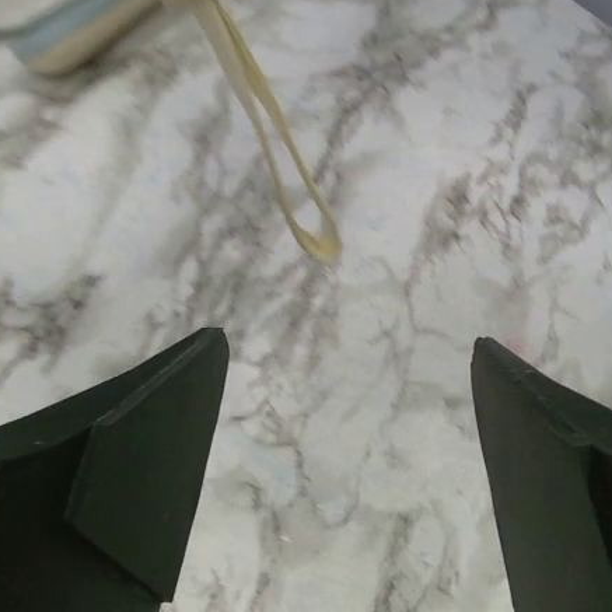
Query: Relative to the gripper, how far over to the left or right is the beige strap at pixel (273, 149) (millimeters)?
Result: left: 70 millimeters
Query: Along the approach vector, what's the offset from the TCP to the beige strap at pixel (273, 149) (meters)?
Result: 0.29 meters
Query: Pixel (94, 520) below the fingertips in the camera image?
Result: yes
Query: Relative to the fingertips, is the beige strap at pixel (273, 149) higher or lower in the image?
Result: higher
